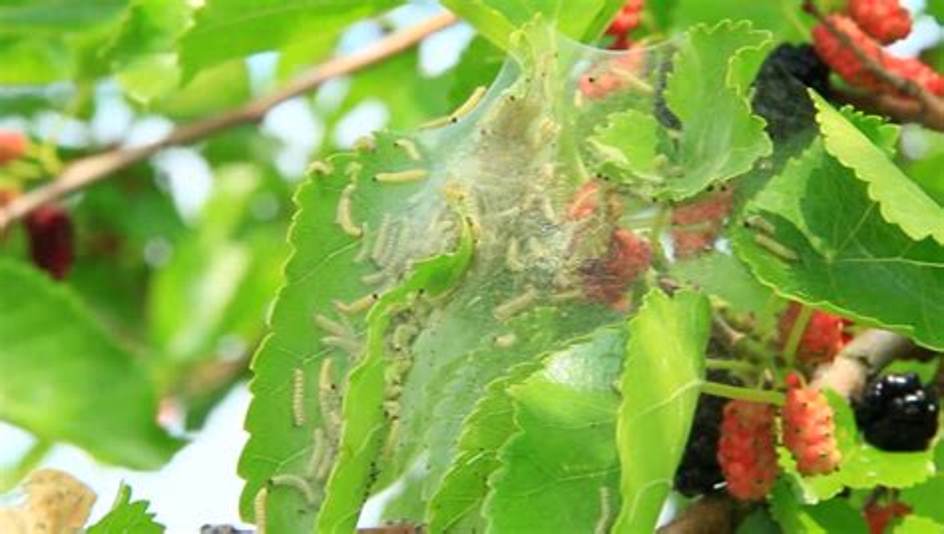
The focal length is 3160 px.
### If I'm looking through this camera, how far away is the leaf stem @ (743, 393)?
70.1 cm

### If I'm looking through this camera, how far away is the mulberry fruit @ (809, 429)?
69.5 cm

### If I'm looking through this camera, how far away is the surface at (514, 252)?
68.6 cm

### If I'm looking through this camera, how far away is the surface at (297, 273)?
69.4 cm

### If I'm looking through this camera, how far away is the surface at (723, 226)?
70.8 cm

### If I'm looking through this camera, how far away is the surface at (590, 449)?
65.5 cm

